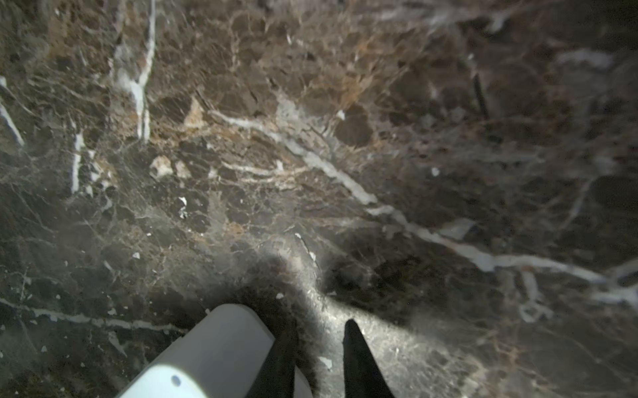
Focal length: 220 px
(1) i need the depth for the point at [427, 235]
Roughly is fine.
Solution: 4 inches
(2) How far does the point at [438, 82] lie from the point of view of this shot? Roughly is fine.
Solution: 4 inches
(3) The point at [547, 57]: more than 1.6 inches from the lens or not?
Solution: yep
(4) Which of the point at [500, 200] or the point at [343, 280] is the shorter distance from the camera?
Solution: the point at [500, 200]
(5) So how far away from us is the point at [489, 56] in this picture? Roughly is fine.
Solution: 3 inches
(6) Give the depth of the point at [352, 19] relative to the camera. Roughly is fine.
Solution: 4 inches
(7) Give an estimate of the distance between the point at [427, 235] and the point at [489, 56]. Roughly is fine.
Solution: 3 inches
(8) If I drew a straight line from the point at [547, 57] to the point at [500, 200], how long would it be? Roughly is fine.
Solution: 2 inches
